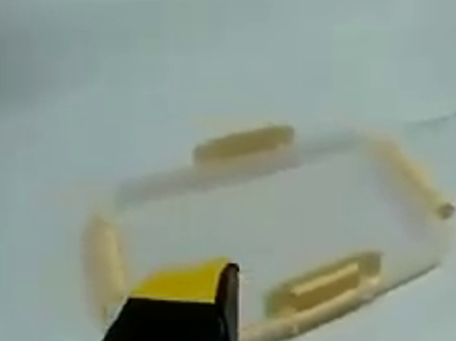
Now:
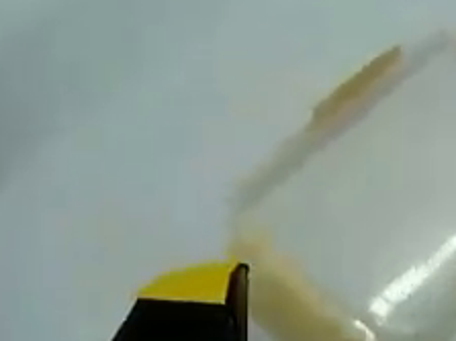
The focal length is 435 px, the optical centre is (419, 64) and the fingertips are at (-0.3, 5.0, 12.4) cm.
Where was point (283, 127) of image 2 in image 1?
[184, 162]
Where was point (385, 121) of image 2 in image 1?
[262, 188]
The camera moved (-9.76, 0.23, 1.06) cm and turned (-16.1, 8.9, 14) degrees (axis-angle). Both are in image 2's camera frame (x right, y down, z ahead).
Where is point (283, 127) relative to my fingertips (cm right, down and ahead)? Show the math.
Same point in image 1: (184, 162)
Lens distortion: too large to triangulate
Estimated depth ≈ 20.9 cm
Right of the camera ≈ -6.8 cm
Down from the camera ≈ 3.2 cm
Offset = (right, down, depth) − fingertips = (-6.8, 3.2, 20.9) − (-0.3, 5.0, 12.4) = (-6.5, -1.8, 8.5) cm
Is that point where the fingertips would close? no
